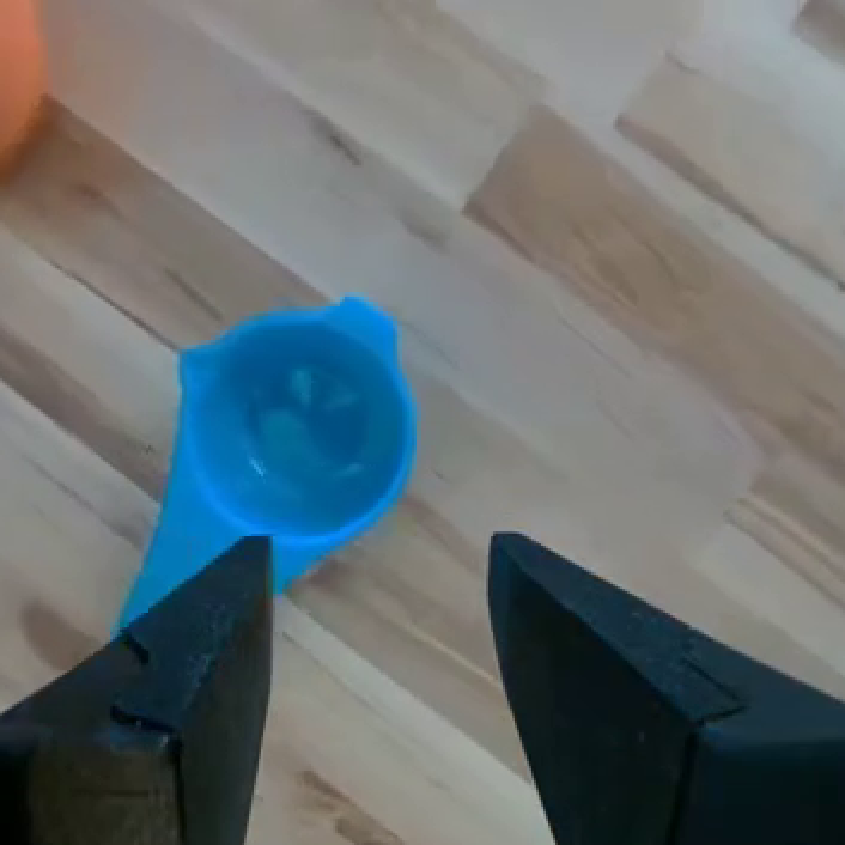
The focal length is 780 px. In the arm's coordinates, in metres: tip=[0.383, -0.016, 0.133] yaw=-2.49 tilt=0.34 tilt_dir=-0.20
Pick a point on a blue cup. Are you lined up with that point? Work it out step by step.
Blue cup: at (293, 444)
Where the gripper would land: (451, 446)
Offset right in the image ≈ -0.046 m
Offset up in the image ≈ 0.002 m
Image right, in the arm's axes = (cos(yaw), sin(yaw)) = (cos(-2.49), sin(-2.49)) = (-0.795, -0.606)
Image up, in the arm's axes = (-sin(yaw), cos(yaw)) = (0.606, -0.795)
Move = offset right * image right + offset up * image up = -0.046 * (-0.795, -0.606) + 0.002 * (0.606, -0.795) = (0.038, 0.026) m
Goal = tip + move = (0.383, -0.016) + (0.038, 0.026) = (0.421, 0.010) m
Distance to move = sqrt(0.038^2 + 0.026^2) = 0.046 m
Lined up (within 0.02 m)? 0.046 >= 0.02, so no
